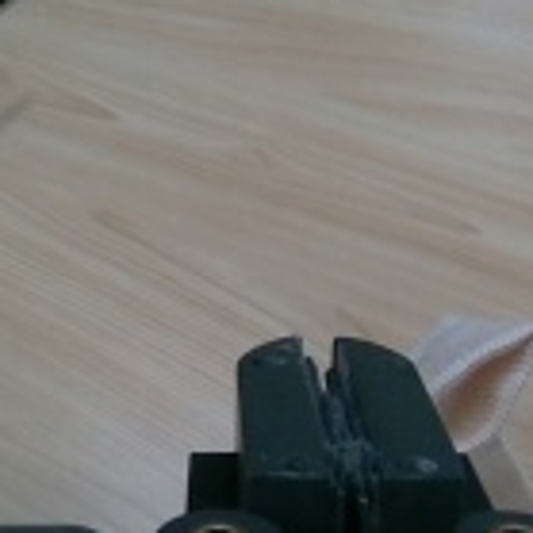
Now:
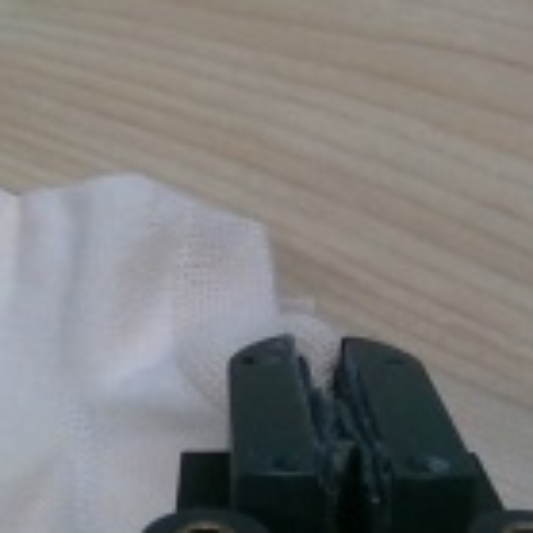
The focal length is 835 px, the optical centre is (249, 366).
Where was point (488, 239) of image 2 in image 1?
out of view
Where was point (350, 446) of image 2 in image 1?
on the gripper
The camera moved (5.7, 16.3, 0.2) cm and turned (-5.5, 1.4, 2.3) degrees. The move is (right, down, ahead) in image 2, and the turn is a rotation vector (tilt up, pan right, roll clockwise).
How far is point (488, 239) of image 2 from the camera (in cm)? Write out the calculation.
In image 1: out of view, so can't triangulate
Estimated depth ≈ 17.0 cm
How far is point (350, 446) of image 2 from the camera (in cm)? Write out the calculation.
In image 1: it moves with the camera, so can't triangulate
Estimated depth ≈ 8.7 cm
